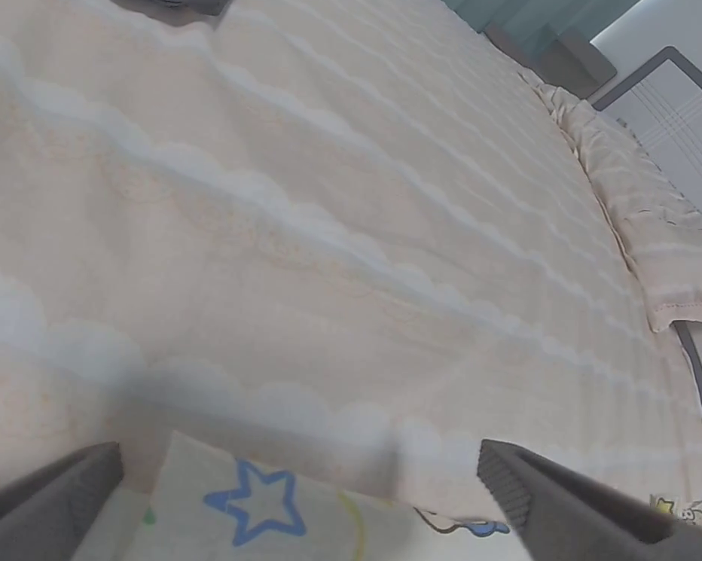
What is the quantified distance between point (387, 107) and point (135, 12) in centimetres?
17.7

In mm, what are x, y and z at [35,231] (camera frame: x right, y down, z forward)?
(-87, -13, 86)

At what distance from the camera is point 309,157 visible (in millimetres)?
179

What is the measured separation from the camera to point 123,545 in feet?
0.23

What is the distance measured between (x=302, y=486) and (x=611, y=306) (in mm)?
452

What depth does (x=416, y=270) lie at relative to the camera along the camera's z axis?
191mm

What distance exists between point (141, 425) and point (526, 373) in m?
0.20

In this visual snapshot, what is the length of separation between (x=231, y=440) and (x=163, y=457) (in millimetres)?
19

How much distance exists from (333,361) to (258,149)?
94 millimetres

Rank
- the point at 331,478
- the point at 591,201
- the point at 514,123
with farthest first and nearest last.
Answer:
the point at 591,201 > the point at 514,123 > the point at 331,478

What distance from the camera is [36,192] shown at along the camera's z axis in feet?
0.30

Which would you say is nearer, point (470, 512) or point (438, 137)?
point (470, 512)

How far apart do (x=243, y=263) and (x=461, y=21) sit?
3.490 feet

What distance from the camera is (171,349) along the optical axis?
0.10 metres

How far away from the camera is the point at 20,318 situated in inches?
3.01

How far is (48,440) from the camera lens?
7.0 cm

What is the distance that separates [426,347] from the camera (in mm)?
170

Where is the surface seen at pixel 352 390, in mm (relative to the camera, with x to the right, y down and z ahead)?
(1, 38, 134)

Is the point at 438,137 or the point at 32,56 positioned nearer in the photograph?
the point at 32,56

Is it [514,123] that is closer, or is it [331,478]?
[331,478]

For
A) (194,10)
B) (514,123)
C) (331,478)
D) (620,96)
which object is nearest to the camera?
(331,478)

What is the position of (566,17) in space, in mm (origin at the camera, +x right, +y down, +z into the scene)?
(884, -1014, 1268)

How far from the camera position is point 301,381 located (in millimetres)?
123
